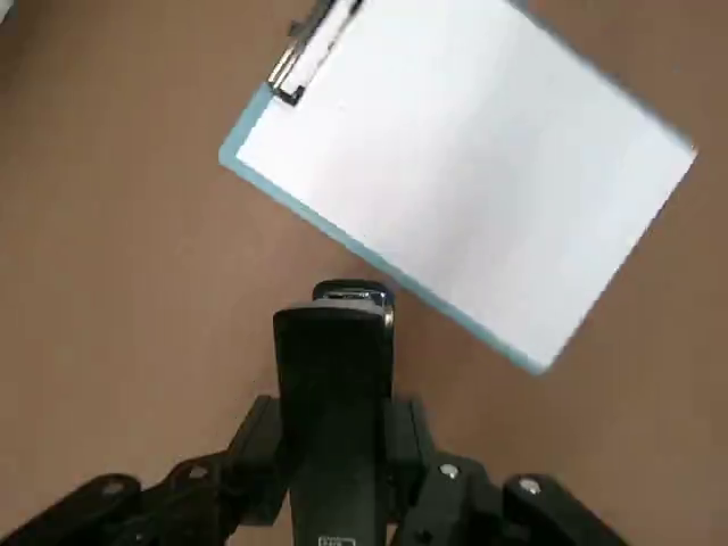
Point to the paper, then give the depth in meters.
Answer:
(456, 172), 0.335 meters

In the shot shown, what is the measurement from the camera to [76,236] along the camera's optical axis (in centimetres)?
32.0

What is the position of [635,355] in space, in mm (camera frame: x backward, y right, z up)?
(-362, 222, -64)

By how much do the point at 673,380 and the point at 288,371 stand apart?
14.81 inches

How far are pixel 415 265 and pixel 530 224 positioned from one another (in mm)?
96

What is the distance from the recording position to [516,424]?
36.1 centimetres

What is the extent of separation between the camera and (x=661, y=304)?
14.15 inches

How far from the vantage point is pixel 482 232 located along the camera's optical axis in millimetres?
341

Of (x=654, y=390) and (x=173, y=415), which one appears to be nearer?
(x=173, y=415)

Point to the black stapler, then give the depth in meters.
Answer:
[332, 398], 0.125 meters

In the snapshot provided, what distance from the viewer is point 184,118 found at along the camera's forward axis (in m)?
0.32

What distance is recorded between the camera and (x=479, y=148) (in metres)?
0.33

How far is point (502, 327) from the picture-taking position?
13.78 inches

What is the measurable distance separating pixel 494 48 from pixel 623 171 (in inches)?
5.51

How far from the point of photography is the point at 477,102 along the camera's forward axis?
0.33 meters

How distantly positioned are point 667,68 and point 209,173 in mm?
361

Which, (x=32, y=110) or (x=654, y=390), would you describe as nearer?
(x=32, y=110)

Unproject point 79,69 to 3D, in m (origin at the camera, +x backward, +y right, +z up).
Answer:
(-0.309, -0.205, 0.148)
